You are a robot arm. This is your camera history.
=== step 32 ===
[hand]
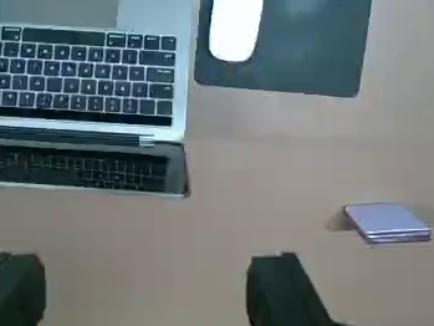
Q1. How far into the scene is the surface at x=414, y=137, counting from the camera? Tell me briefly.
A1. Estimated at 635 mm.

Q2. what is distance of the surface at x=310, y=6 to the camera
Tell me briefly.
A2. About 581 mm.

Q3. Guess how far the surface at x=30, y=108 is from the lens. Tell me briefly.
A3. I'd say 507 mm.

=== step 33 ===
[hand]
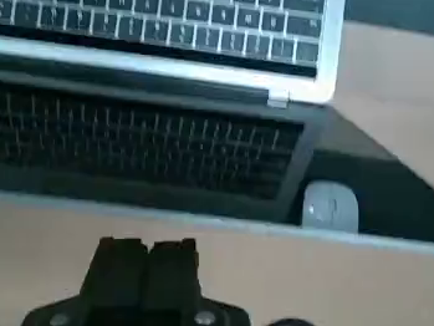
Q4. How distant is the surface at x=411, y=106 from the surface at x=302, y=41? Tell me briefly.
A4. 172 mm or so.

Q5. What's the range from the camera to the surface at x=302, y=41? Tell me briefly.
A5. Depth: 356 mm.

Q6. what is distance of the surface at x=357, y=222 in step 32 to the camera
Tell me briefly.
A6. Estimated at 604 mm.

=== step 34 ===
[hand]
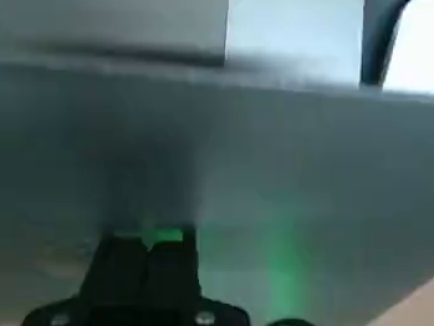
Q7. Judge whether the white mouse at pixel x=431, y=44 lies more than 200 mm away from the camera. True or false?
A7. True.

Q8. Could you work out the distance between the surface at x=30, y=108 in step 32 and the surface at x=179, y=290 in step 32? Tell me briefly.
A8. Close to 323 mm.

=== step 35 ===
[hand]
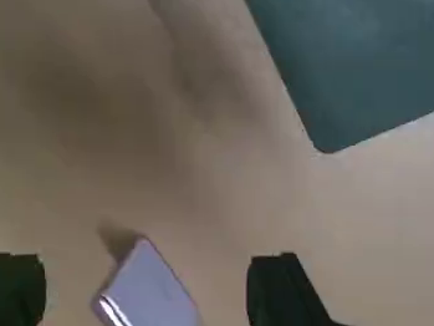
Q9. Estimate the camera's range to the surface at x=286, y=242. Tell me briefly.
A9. About 360 mm from the camera.

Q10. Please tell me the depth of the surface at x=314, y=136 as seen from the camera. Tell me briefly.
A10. That's 334 mm.

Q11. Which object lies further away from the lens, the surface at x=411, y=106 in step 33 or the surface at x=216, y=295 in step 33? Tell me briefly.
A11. The surface at x=216, y=295 in step 33 is farther.

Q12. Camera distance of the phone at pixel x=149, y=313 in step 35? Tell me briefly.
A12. 323 mm from the camera.

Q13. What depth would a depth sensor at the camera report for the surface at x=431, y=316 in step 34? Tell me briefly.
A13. 423 mm.

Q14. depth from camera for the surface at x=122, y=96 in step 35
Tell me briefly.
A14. About 344 mm.

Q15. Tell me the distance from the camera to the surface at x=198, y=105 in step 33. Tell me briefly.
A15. Somewhere near 308 mm.

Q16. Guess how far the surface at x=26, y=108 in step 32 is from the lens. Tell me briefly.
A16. I'd say 507 mm.

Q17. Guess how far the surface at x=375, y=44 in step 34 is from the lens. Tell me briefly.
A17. 330 mm from the camera.

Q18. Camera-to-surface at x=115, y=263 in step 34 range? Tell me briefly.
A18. Estimated at 130 mm.

